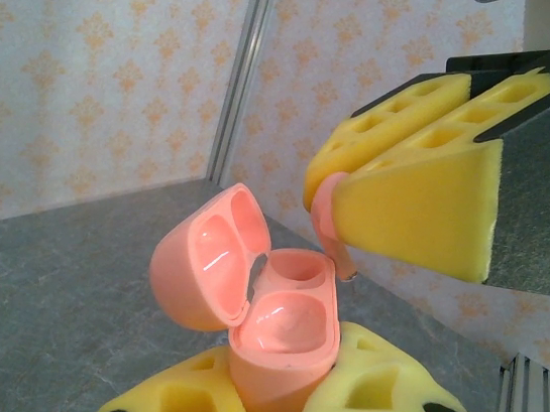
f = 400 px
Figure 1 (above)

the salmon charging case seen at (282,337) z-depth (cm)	8.0
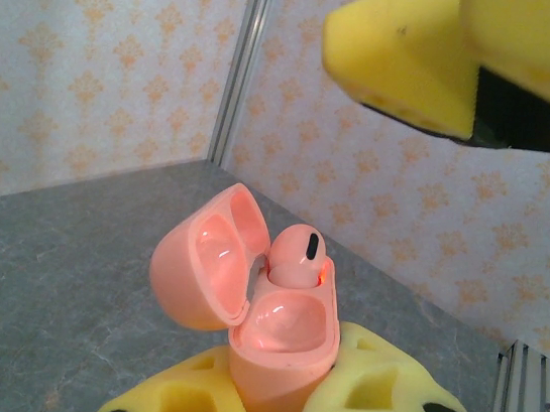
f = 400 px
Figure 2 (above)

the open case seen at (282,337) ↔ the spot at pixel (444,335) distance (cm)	64.7
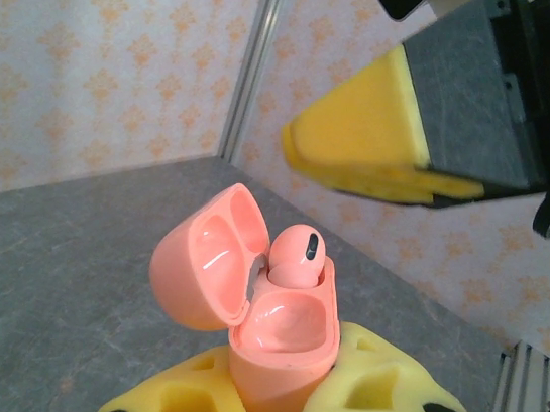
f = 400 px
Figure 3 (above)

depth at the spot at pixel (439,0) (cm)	16.6
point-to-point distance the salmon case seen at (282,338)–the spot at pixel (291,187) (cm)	83.9
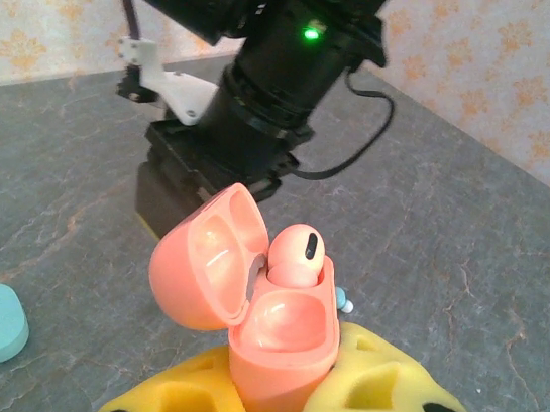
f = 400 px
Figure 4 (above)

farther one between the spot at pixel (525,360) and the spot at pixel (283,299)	spot at pixel (525,360)
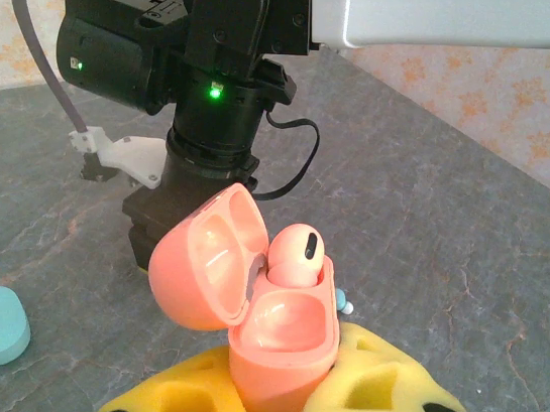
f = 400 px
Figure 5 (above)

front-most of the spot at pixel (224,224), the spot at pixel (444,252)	spot at pixel (224,224)
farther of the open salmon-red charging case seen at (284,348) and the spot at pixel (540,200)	spot at pixel (540,200)
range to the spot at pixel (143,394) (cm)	6.7
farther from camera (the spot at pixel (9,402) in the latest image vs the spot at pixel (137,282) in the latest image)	spot at pixel (137,282) in the latest image
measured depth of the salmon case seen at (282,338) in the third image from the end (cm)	7.9
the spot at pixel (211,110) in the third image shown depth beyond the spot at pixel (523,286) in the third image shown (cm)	20.6
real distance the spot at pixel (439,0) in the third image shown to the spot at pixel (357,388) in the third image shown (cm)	16.2
